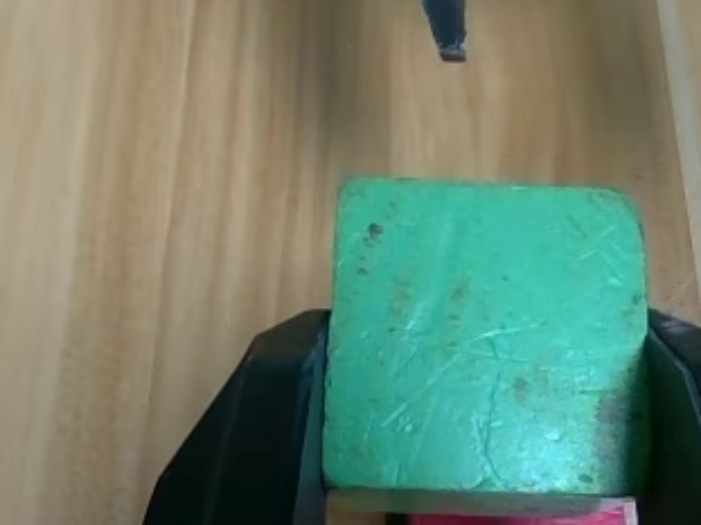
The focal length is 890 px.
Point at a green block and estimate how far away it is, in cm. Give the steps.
Location: (492, 307)
Edges: (331, 343), (641, 353)
Apparent span = √((641 - 331)² + (353 - 343)²) = 310 px
Real span ≈ 3.8 cm
Distance = focal length × real span / apparent span = 890 × 3.8 / 310 = 10.9 cm
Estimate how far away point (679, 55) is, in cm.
26.8
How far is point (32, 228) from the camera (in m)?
0.238
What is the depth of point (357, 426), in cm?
10.6
